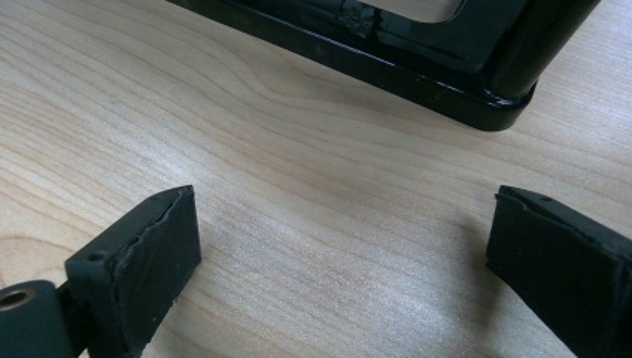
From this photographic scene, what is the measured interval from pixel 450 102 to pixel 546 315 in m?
0.073

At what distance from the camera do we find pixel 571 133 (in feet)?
0.386

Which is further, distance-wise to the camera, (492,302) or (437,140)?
(437,140)

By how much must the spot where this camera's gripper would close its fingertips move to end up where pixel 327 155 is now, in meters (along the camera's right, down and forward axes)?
(-0.005, -0.014, 0.001)

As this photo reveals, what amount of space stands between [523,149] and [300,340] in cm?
9.9

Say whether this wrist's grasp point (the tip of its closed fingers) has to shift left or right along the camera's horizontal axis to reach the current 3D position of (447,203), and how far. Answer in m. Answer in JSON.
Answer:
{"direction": "right", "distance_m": 0.034}

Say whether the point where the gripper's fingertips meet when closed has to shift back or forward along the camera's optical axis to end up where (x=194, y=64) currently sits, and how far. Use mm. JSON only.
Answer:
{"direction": "forward", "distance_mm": 22}

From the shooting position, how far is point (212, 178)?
0.110 m

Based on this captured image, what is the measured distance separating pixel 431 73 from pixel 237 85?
0.241 ft

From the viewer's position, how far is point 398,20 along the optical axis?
124 mm

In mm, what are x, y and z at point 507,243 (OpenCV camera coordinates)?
(47, 16, 79)

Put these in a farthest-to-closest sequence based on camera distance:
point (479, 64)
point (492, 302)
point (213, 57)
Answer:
point (213, 57) → point (479, 64) → point (492, 302)

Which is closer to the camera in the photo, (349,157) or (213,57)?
(349,157)

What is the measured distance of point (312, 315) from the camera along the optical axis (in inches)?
3.54

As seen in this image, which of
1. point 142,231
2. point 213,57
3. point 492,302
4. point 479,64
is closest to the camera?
point 142,231

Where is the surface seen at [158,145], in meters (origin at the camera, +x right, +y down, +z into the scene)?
(-0.056, -0.012, 0.116)

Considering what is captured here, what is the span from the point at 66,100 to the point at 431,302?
15.1 centimetres

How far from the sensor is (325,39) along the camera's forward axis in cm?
12.4

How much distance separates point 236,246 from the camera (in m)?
0.099

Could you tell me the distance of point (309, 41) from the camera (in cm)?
12.8

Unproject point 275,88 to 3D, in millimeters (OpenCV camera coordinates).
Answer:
(-16, -35, 128)

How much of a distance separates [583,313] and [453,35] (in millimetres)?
97

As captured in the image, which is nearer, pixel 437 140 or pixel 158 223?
pixel 158 223

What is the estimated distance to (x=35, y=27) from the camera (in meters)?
0.146

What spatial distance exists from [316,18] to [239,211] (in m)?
0.081

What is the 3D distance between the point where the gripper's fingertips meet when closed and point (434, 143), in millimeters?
39

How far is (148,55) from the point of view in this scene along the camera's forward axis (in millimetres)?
137
